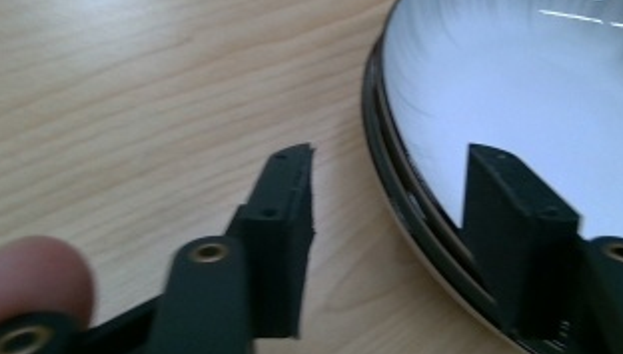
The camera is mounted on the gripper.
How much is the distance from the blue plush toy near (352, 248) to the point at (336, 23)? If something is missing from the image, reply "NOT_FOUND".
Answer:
NOT_FOUND
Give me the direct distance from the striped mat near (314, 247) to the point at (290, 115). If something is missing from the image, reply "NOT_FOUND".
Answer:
NOT_FOUND
